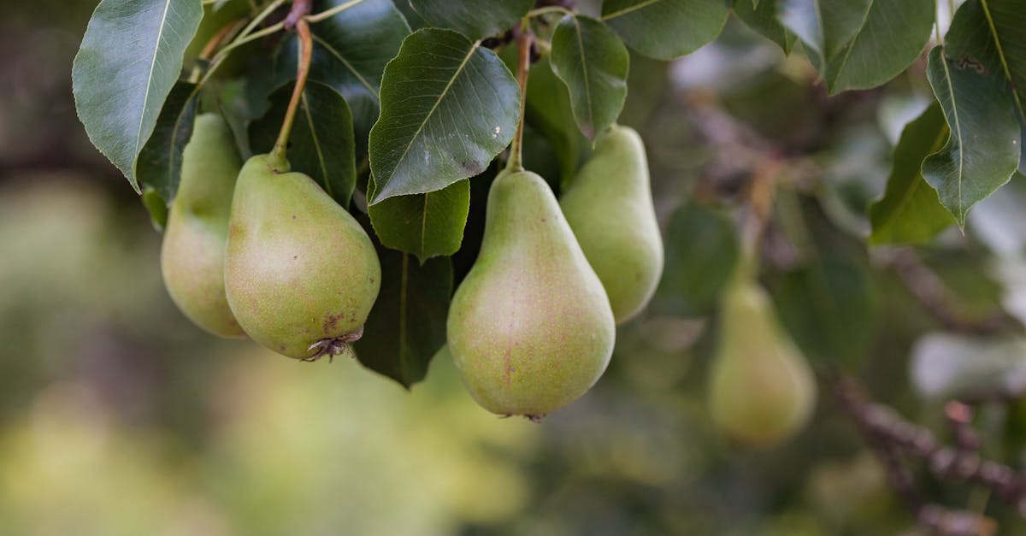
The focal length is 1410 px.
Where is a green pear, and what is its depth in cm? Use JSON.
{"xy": [529, 307], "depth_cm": 49.7}
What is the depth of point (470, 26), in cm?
51.1
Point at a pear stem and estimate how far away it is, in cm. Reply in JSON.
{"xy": [522, 83], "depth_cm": 53.1}
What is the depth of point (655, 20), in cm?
54.2
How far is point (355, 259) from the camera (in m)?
0.49
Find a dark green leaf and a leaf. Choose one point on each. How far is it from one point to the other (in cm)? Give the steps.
Dark green leaf: pixel (971, 134), depth ≈ 49.9 cm
Leaf: pixel (440, 114), depth ≈ 49.7 cm
Offset across the image ≈ 18.8 cm
Depth offset = 49.9 - 49.7 = 0.2 cm
Straight-line distance = sqrt(offset across the image^2 + depth offset^2) = sqrt(18.8^2 + 0.2^2) = 18.8 cm
